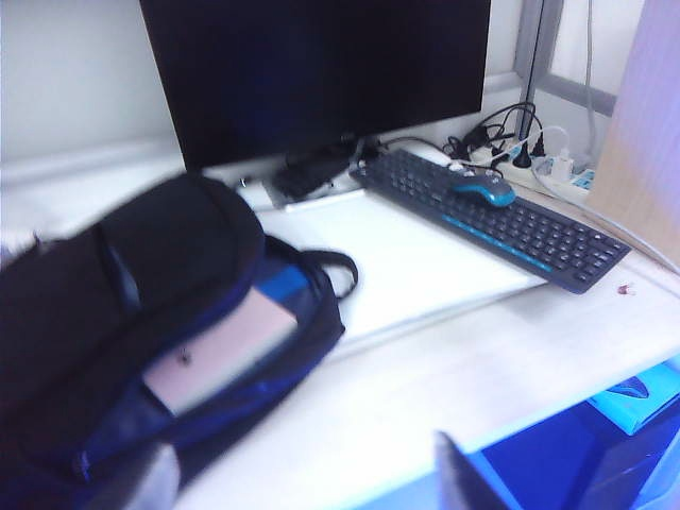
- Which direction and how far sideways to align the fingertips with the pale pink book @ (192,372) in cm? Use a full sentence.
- The sideways correction needed to align the end effector with the pale pink book @ (192,372) is 15.2 centimetres to the left.
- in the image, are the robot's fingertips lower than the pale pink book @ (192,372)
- Yes.
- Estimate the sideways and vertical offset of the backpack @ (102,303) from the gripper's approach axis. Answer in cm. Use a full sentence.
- The sideways and vertical offset from the gripper's axis to the backpack @ (102,303) is 23.3 centimetres to the left and 18.8 centimetres down.
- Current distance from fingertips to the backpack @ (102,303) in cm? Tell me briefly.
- Distance from the fingertips to the backpack @ (102,303): 44.0 centimetres.
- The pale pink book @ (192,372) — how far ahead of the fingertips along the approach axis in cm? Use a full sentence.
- Looking down the gripper's axis, the fingertips are behind the pale pink book @ (192,372) by 30.5 centimetres.
